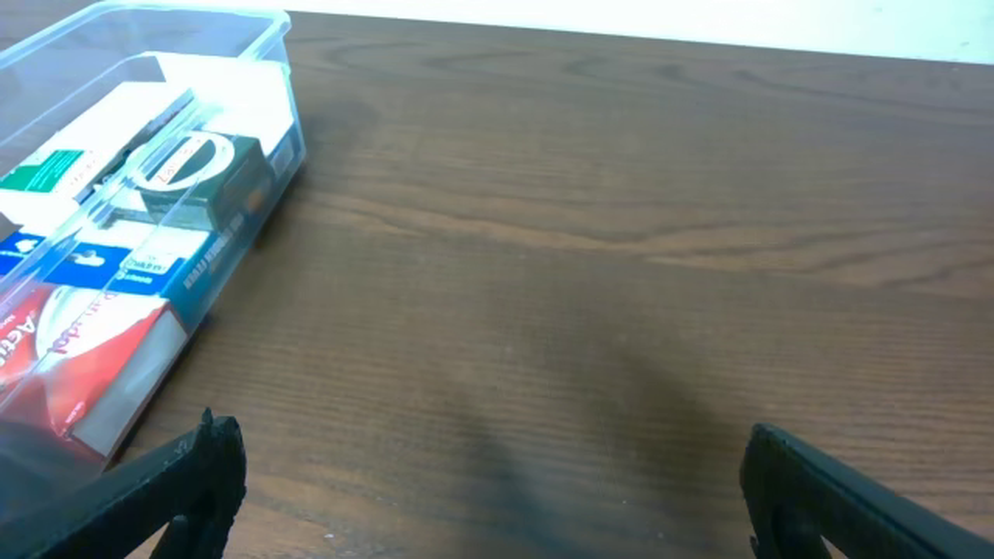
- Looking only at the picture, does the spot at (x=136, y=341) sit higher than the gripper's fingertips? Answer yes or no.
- Yes.
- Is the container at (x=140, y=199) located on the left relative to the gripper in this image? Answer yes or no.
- Yes.
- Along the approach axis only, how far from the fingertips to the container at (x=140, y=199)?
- ~19.1 cm.
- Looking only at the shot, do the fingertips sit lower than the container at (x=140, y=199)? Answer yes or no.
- Yes.
